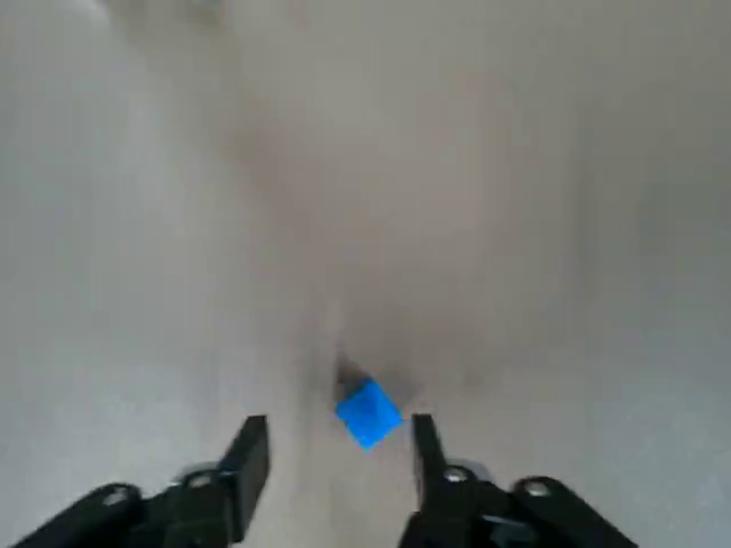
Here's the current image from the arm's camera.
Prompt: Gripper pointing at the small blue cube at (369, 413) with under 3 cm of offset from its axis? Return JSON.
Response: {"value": true}

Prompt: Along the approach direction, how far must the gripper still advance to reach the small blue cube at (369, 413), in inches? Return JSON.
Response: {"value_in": 1.1}

